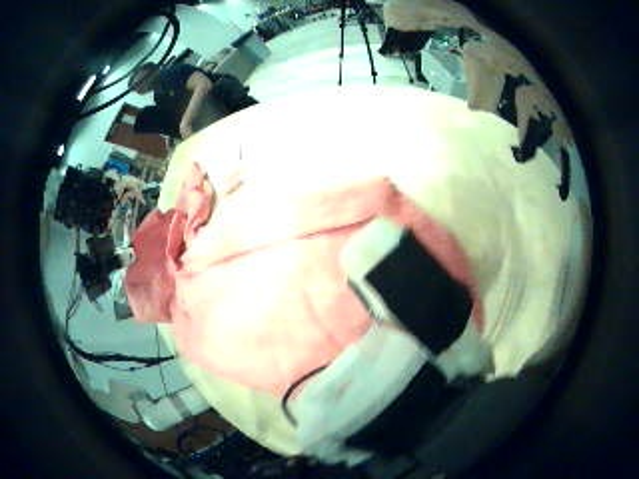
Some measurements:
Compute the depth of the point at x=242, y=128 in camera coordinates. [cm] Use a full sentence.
Relative to the camera, the point at x=242, y=128 sits at a depth of 20.0 cm.

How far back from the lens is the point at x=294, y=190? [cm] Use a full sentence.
Along the camera's viewing axis, the point at x=294, y=190 is 14.6 cm out.

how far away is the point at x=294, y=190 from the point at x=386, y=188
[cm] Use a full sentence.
Going straight from the point at x=386, y=188 to the point at x=294, y=190 covers 9.1 cm.

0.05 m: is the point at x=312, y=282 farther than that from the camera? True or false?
true

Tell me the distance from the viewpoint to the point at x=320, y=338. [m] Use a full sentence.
The point at x=320, y=338 is at a depth of 0.110 m.

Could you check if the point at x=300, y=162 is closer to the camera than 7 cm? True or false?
false

